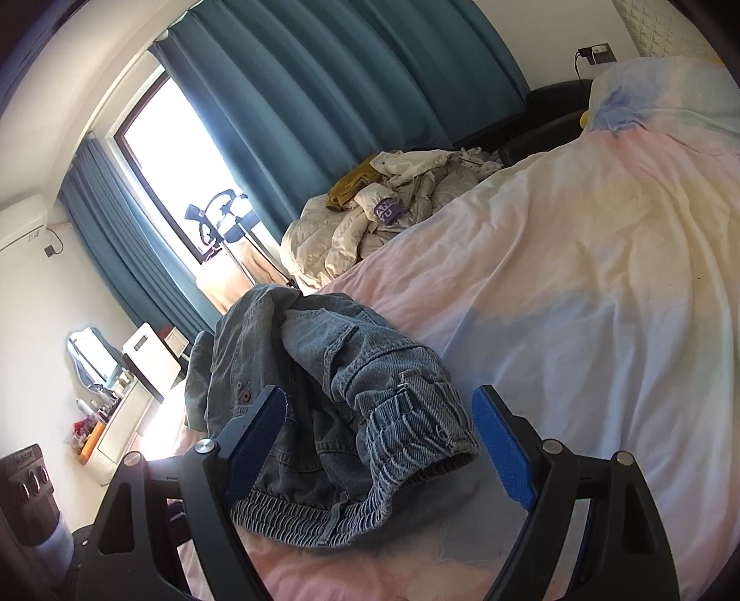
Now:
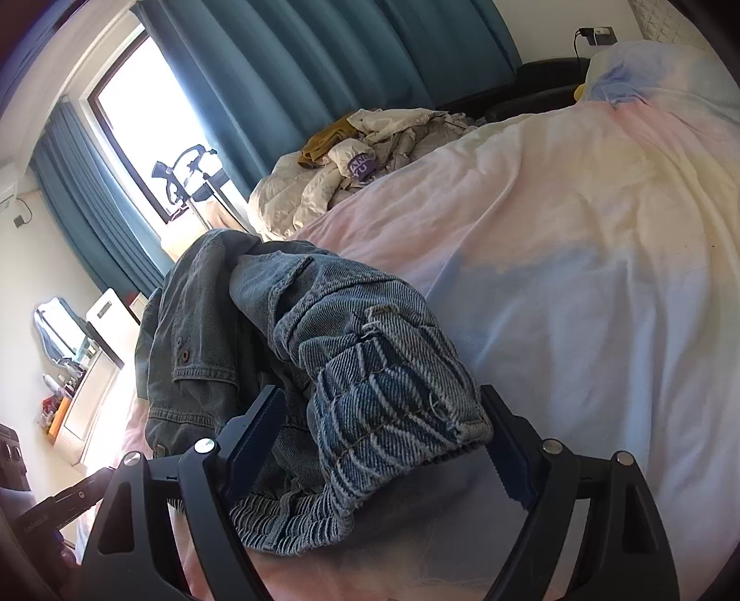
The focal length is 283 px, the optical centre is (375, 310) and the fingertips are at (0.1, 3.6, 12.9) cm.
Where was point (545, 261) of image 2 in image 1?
[545, 311]
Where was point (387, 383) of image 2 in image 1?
[412, 420]
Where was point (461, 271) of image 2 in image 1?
[475, 324]
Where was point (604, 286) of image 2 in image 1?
[592, 331]
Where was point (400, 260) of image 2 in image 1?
[426, 314]
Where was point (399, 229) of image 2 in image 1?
[424, 285]
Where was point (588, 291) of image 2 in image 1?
[578, 336]
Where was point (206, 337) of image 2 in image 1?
[267, 382]
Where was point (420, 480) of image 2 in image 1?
[438, 487]
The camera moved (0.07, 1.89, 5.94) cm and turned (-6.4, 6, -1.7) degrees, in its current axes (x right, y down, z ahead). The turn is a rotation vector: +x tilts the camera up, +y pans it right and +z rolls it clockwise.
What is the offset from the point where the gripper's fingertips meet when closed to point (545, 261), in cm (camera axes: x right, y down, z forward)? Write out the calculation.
Same point in image 1: (545, 311)
Lens distortion: large, but it mostly cancels out here
Without the rotation = (545, 311) rotated by (6.4, -6, 1.7) degrees = (508, 284)
Parallax in x = 508 - 545 = -37 px
Pixels from centre = 508 - 375 = 133 px
Depth = (focal length * move right - pixels from centre * move ahead) / parallax = (283 * 0.07 - 133 * 5.94) / (-37) = (19.81 - 790.02) / (-37) = -770.21 / (-37) = 20.8 cm
Right of the camera ≈ 14.5 cm
Down from the camera ≈ -4.2 cm
Offset = (right, down, depth) - fingertips = (14.5, -4.2, 20.8) - (0.1, 3.6, 12.9) = (14.4, -7.8, 7.9) cm
Would closing now pinch that exact spot? no
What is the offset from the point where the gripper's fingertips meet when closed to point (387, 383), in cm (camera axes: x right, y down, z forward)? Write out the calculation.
Same point in image 1: (412, 420)
Lens distortion: small
Without the rotation = (412, 420) rotated by (6.4, -6, 1.7) degrees = (379, 385)
Parallax in x = 379 - 387 = -8 px, too small to triangulate
Estimated depth ≈ 8.7 cm
Right of the camera = (x - centre x) * depth / focal length = (387 - 375) * 8.7 / 283 = 0.4 cm
Down from the camera = (y - centre y) * depth / focal length = (383 - 310) * 8.7 / 283 = 2.2 cm
Offset = (right, down, depth) - fingertips = (0.4, 2.2, 8.7) - (0.1, 3.6, 12.9) = (0.3, -1.4, -4.2) cm
Would closing now pinch that exact spot? no
